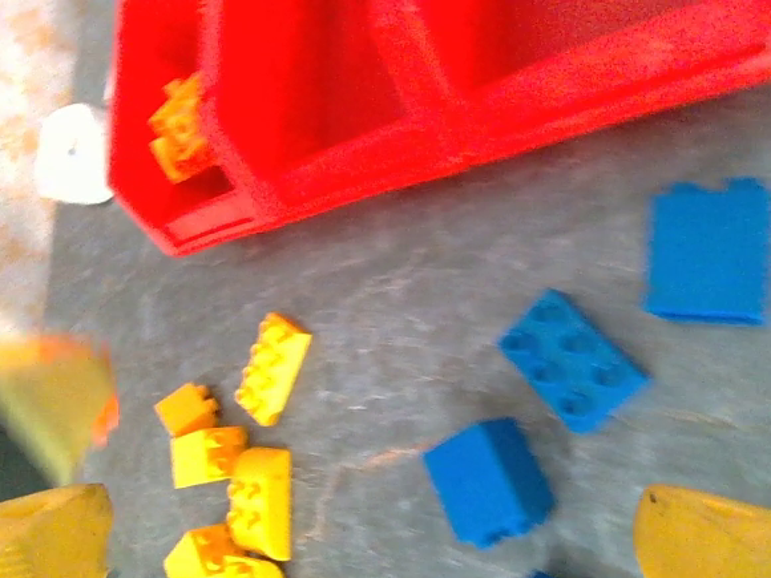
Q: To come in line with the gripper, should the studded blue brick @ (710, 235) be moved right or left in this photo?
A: left
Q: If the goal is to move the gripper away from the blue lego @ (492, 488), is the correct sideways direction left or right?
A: left
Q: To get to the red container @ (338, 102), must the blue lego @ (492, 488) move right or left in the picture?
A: left
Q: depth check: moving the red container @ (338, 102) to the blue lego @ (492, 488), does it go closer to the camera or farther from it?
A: closer
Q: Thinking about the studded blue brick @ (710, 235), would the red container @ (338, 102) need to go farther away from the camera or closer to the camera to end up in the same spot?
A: closer
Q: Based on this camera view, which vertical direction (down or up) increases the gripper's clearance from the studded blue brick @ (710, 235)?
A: down
